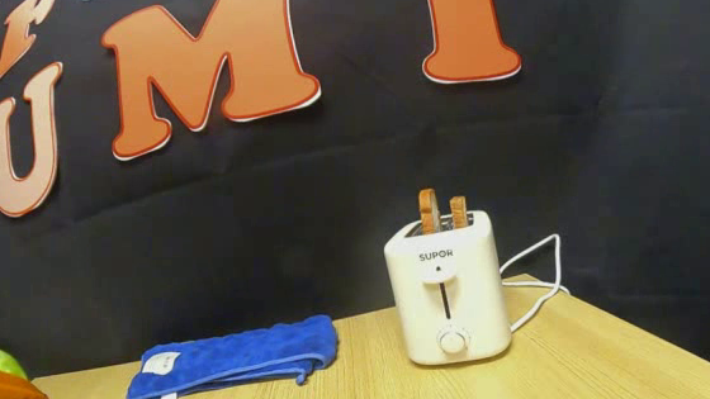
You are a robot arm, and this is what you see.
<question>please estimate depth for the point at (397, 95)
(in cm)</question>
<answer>Roughly 63.6 centimeters.</answer>
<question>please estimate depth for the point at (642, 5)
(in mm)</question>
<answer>Depth: 510 millimeters.</answer>
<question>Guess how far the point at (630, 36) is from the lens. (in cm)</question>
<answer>About 54.2 centimeters from the camera.</answer>
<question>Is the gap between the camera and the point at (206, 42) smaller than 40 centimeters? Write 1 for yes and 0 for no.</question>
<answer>0</answer>
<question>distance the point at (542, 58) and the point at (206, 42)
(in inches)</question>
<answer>22.3 inches</answer>
